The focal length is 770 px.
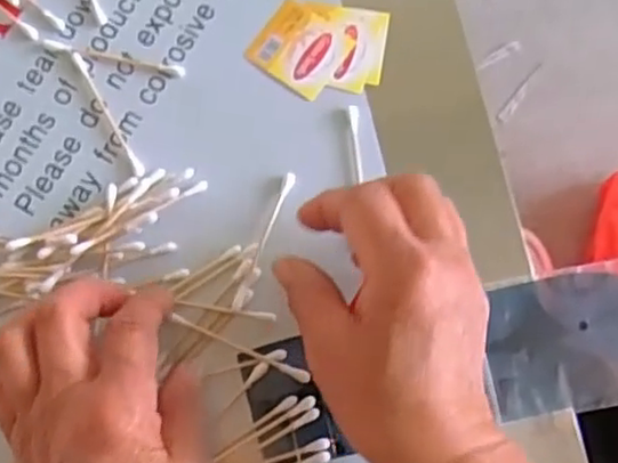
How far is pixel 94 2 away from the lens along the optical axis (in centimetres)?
40.5

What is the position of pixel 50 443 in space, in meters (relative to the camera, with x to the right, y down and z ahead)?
(-0.103, 0.085, 0.296)

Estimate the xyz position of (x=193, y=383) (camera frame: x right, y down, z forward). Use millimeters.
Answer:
(-53, 70, 344)

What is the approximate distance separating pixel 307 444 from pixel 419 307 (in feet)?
0.348

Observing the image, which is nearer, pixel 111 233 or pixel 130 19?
pixel 111 233

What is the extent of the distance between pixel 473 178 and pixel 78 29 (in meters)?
0.214

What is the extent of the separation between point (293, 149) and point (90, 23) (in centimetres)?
12.5

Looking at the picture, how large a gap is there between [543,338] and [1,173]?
0.906ft

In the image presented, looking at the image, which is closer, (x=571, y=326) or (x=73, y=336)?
(x=73, y=336)

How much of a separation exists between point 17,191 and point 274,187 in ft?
0.422

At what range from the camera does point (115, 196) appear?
0.371 m

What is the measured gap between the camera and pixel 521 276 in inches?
14.59

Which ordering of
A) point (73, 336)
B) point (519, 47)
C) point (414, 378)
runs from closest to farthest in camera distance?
point (414, 378) < point (73, 336) < point (519, 47)

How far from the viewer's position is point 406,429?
10.87 inches

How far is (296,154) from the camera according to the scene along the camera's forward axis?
38.6cm

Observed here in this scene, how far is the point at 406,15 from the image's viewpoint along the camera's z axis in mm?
406

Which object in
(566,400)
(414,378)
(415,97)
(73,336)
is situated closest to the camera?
(414,378)

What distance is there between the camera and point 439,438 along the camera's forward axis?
0.274 meters

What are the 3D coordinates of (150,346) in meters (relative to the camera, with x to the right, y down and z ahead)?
(-0.066, 0.048, 0.312)

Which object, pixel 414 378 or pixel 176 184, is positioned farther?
pixel 176 184

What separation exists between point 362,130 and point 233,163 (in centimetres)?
6.6

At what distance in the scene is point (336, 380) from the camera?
28.9cm

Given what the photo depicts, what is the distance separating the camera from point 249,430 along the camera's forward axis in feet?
1.158
